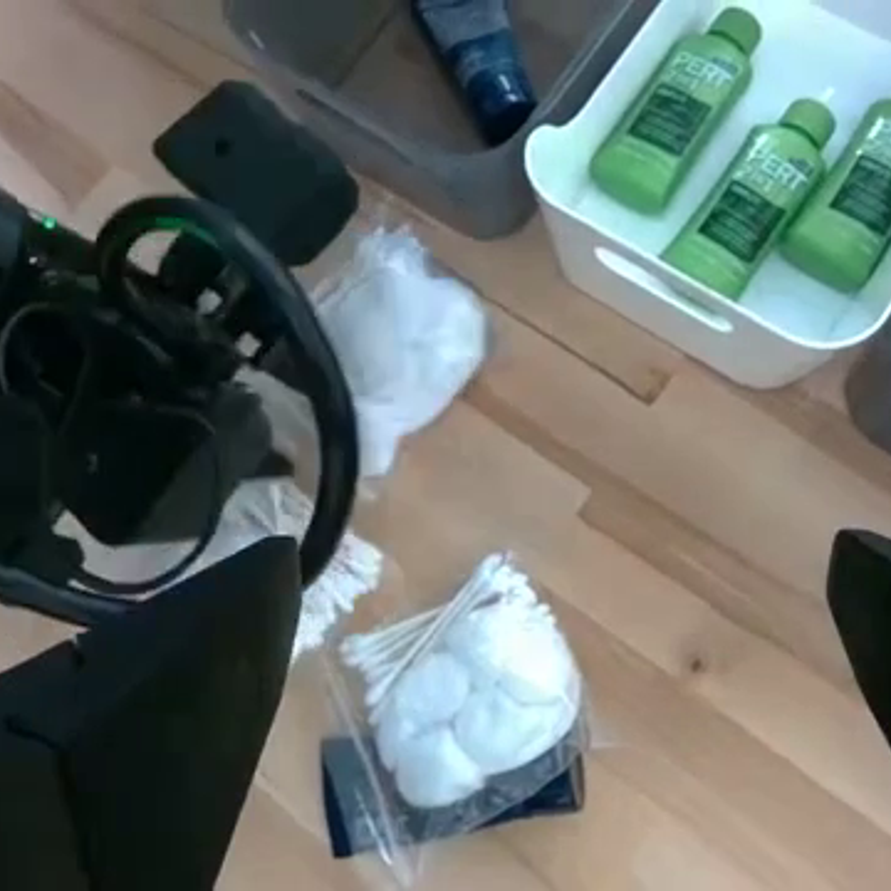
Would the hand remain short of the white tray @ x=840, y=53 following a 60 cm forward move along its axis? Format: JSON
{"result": false}

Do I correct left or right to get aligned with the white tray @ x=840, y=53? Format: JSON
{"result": "right"}

